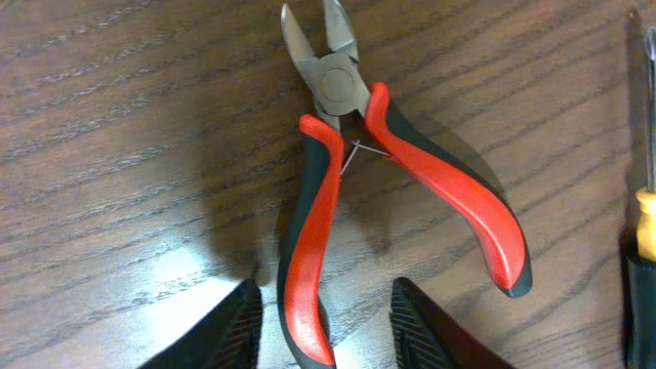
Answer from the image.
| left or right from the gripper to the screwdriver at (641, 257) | right |
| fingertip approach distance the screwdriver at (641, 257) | 2 centimeters |
